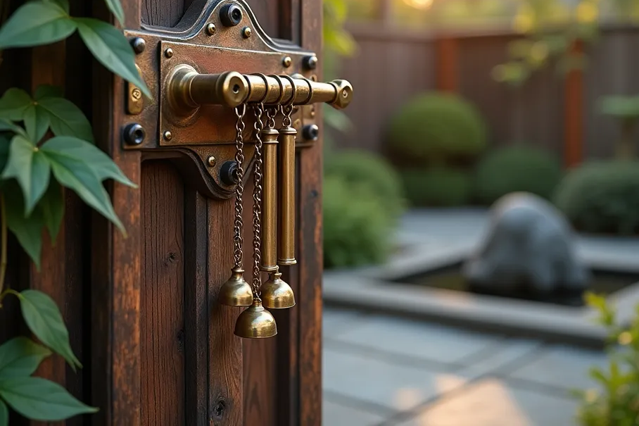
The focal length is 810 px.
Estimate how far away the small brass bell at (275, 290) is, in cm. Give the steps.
Edges: (277, 271), (277, 309)
Actual size: about 4.9 cm
Size in the image = 309 - 271 = 38 px
Distance from the camera = focal length * actual size / size in the image = 810 * 4.9 / 38 = 104.4 cm
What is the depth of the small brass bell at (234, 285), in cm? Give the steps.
Edges: (235, 266), (235, 306)
Actual size: about 5.1 cm
Size in the image = 306 - 266 = 40 px
Distance from the camera = focal length * actual size / size in the image = 810 * 5.1 / 40 = 103.3 cm
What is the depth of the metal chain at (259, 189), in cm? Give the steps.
Edges: (259, 103), (255, 299)
Actual size: about 25.0 cm
Size in the image = sqrt((259 - 255)^2 + (299 - 103)^2) = 196 px
Distance from the camera = focal length * actual size / size in the image = 810 * 25.0 / 196 = 103.3 cm
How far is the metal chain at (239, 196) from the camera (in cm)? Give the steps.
Edges: (240, 104), (239, 269)
Actual size: about 21.0 cm
Size in the image = sqrt((240 - 239)^2 + (269 - 104)^2) = 165 px
Distance from the camera = focal length * actual size / size in the image = 810 * 21.0 / 165 = 103.1 cm
